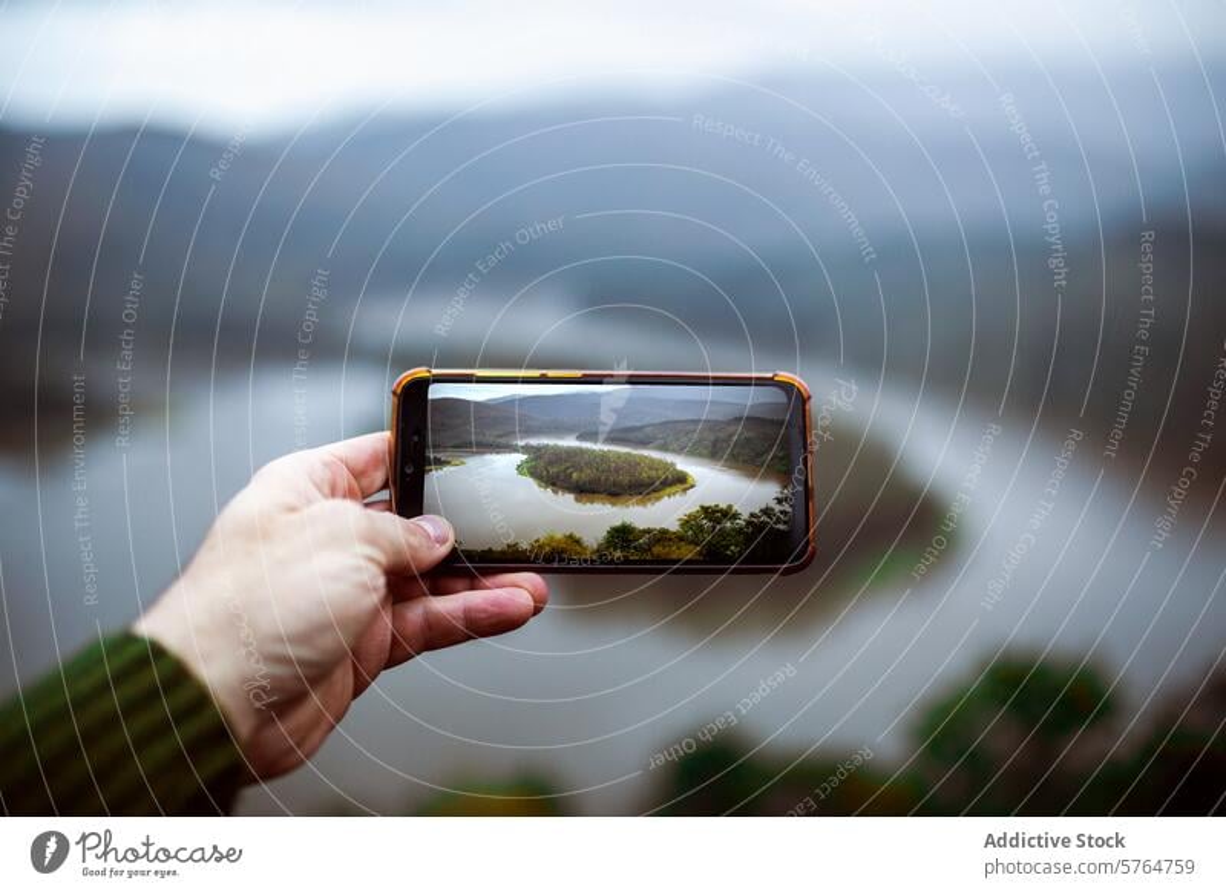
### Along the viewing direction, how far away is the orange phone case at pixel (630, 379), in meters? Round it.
It's about 0.53 meters away.

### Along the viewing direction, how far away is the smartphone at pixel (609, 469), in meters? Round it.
It's about 0.51 meters away.

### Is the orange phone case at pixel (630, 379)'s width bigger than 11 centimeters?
no

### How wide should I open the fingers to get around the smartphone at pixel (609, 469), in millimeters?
Looks like 74 millimeters.

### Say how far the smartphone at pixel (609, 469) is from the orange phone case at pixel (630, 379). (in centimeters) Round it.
Somewhere around 4 centimeters.

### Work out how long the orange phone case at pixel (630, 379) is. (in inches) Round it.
I make the orange phone case at pixel (630, 379) about 6 inches.

